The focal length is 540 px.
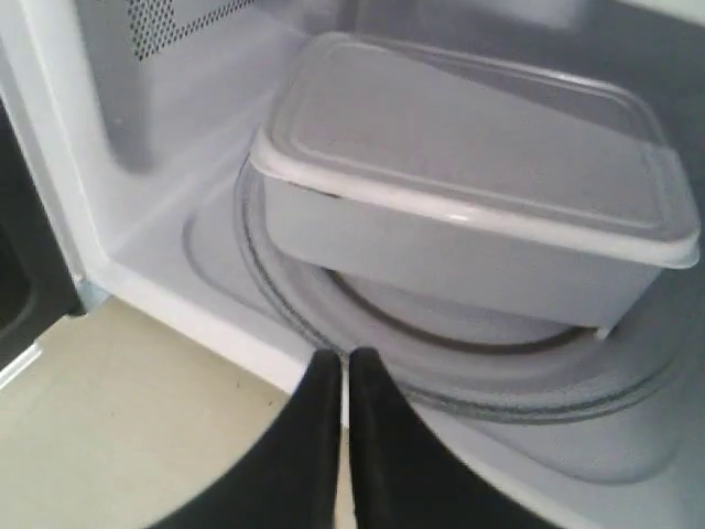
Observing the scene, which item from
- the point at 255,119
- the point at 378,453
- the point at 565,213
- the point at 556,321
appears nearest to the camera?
the point at 378,453

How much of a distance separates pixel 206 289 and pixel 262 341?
0.04 metres

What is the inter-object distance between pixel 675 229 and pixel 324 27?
28.2 cm

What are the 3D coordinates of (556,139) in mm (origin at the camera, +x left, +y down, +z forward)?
(-92, -46, 245)

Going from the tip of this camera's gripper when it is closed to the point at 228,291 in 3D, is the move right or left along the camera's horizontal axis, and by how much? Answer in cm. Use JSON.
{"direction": "left", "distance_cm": 5.7}

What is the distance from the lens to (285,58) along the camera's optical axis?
1.235ft

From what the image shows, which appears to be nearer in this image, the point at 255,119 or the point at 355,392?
the point at 355,392

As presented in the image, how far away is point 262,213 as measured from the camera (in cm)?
27.6

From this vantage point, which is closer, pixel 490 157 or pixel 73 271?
pixel 490 157

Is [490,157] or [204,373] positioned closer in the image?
[490,157]

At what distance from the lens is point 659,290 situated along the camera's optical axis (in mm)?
265

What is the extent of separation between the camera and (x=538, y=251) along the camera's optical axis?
215mm

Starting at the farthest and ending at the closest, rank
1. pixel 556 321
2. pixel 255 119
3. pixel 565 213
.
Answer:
pixel 255 119, pixel 556 321, pixel 565 213

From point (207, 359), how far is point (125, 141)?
114mm

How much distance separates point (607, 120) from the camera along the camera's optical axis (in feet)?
0.86

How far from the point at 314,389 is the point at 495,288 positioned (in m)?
0.16

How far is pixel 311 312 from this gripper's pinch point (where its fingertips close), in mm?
125

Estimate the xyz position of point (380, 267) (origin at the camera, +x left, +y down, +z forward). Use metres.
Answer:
(-0.013, 0.012, 0.242)

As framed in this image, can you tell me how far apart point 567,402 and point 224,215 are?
0.19m

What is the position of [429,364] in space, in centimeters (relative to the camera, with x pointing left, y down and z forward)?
(-3.4, 5.3, 23.7)

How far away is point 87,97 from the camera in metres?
0.22

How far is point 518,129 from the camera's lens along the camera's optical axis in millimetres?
247

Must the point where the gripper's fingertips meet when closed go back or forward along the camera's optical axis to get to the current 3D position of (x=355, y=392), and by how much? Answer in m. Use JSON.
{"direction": "back", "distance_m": 0.025}

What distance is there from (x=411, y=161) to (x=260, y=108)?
0.17 m

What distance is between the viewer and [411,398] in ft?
0.74

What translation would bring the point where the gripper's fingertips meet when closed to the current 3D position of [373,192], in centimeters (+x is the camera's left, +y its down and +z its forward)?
(-0.9, -5.1, 8.8)

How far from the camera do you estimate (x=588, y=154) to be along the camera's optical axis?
239 mm
